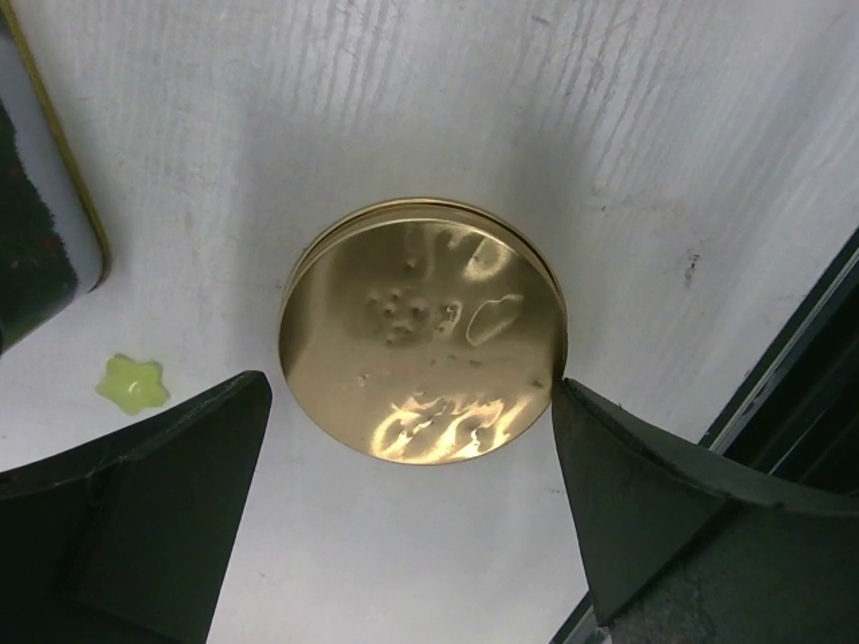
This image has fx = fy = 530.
<question>depth of the round gold lid
Give it in inches. No need to be exact.</question>
<answer>5</answer>
